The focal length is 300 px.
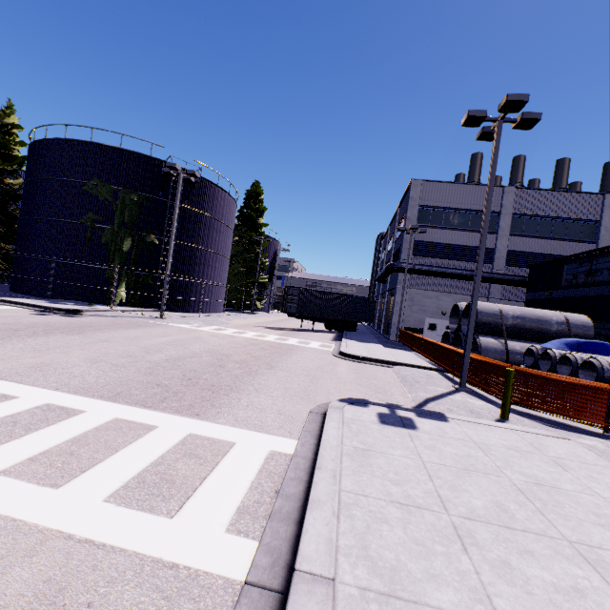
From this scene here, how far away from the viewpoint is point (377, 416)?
6.48m

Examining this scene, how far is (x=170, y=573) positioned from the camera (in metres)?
2.61

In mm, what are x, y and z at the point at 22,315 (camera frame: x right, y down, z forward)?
(-13783, 488, 14875)

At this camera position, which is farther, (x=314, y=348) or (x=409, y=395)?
(x=314, y=348)

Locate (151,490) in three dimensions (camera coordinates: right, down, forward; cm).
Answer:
(-182, 220, 361)

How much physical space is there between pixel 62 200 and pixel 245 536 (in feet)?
94.2

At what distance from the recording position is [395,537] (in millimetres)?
3029

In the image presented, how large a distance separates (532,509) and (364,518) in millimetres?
2325

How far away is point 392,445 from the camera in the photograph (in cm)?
515

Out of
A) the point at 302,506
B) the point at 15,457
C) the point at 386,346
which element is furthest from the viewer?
the point at 386,346

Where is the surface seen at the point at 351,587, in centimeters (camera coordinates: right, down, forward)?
(37, 223, 241)

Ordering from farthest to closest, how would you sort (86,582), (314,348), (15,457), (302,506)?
(314,348) > (15,457) > (302,506) > (86,582)

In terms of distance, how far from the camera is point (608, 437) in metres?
7.73

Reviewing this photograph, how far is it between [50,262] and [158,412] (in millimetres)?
24571

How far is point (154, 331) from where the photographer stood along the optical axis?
51.0 ft

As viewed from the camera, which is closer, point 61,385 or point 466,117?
point 61,385

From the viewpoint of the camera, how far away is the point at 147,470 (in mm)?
3984

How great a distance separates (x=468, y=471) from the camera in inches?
182

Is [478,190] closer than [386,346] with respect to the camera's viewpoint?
No

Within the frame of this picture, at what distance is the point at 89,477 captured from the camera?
3.68 m

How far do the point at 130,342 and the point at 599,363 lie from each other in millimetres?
16356

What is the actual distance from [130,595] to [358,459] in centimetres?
303

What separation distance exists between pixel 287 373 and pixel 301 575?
8027mm
